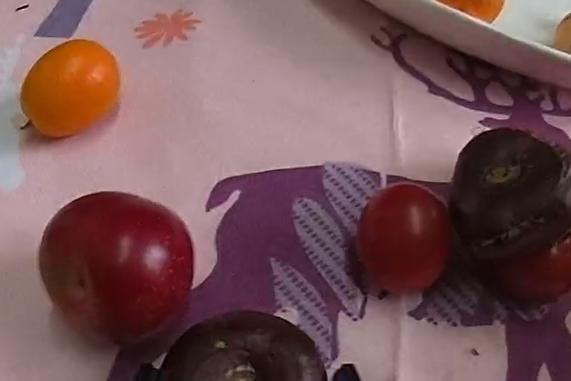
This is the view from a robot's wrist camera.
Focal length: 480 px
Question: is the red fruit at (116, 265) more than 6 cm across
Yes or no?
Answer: no

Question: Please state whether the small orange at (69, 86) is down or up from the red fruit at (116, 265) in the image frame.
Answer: up

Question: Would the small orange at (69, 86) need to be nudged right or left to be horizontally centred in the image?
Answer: right

